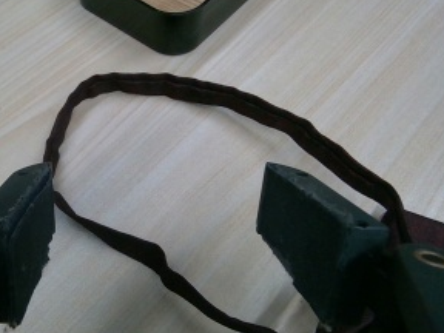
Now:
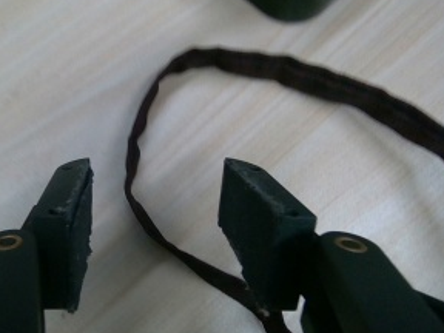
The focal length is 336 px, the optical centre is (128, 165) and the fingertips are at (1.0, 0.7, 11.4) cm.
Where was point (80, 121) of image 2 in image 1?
[15, 139]
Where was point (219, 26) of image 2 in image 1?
[122, 63]
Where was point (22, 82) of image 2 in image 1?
out of view
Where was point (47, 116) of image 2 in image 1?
out of view
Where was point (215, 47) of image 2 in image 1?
[110, 72]
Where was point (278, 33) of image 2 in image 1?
[166, 63]
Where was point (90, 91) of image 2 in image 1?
[23, 117]
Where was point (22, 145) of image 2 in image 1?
out of view
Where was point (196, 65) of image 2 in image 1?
[104, 91]
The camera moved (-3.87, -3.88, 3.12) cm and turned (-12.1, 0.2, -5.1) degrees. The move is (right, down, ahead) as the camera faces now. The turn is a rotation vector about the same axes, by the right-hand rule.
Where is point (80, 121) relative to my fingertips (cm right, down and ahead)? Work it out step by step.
In image 1: (15, 139)
Lens distortion: small
Without the rotation = (15, 139) rotated by (12.1, -0.2, 5.1) degrees = (15, 55)
Shift in y = 55 - 121 = -66 px
Pixels from centre = 55 - 165 = -110 px
Depth = (focal length × move down - pixels from centre × move ahead) / shift = (336 × (-3.88) - (-110) × 3.12) / (-66) = (-1303.68 - (-343.2)) / (-66) = -960.48 / (-66) = 14.6 cm
Right of the camera = (x - centre x) × depth / focal length = (80 - 128) × 14.6 / 336 = -2.1 cm
Down from the camera = (y - centre y) × depth / focal length = (121 - 165) × 14.6 / 336 = -1.9 cm
Offset = (right, down, depth) - fingertips = (-2.1, -1.9, 14.6) - (1.0, 0.7, 11.4) = (-3.1, -2.6, 3.2) cm
Would the fingertips close on that exact spot? no
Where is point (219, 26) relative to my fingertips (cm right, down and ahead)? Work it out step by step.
In image 1: (122, 63)
Lens distortion: small
Without the rotation = (122, 63) rotated by (12.1, -0.2, 5.1) degrees = (134, -21)
Shift in x = 134 - 219 = -85 px
Pixels from centre = 134 - 128 = 6 px
Depth = (focal length × move right - pixels from centre × move ahead) / shift = (336 × (-3.87) - 6 × 3.12) / (-85) = (-1300.32 - 18.72) / (-85) = -1319.04 / (-85) = 15.5 cm
Right of the camera = (x - centre x) × depth / focal length = (219 - 128) × 15.5 / 336 = 4.2 cm
Down from the camera = (y - centre y) × depth / focal length = (26 - 165) × 15.5 / 336 = -6.4 cm
Offset = (right, down, depth) - fingertips = (4.2, -6.4, 15.5) - (1.0, 0.7, 11.4) = (3.2, -7.1, 4.1) cm
Would the fingertips close on that exact spot? no
